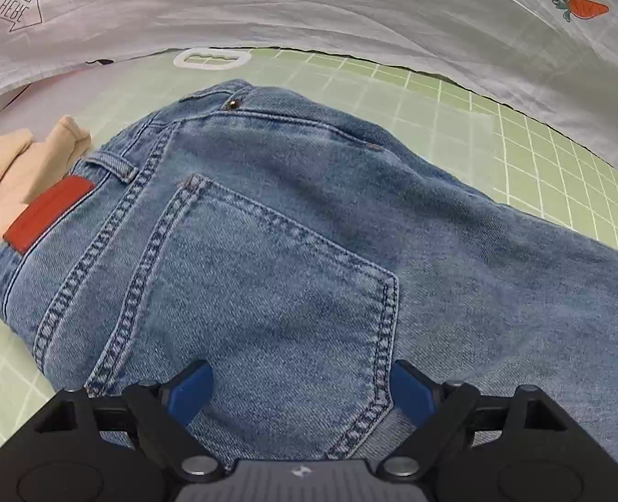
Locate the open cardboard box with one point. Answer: I can't see the open cardboard box here.
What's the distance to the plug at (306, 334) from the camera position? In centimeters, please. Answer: I'd need a view that shows the plug, and this one doesn't.
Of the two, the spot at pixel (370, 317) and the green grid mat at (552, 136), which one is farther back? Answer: the green grid mat at (552, 136)
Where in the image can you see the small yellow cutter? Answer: I can't tell, because I don't see any small yellow cutter.
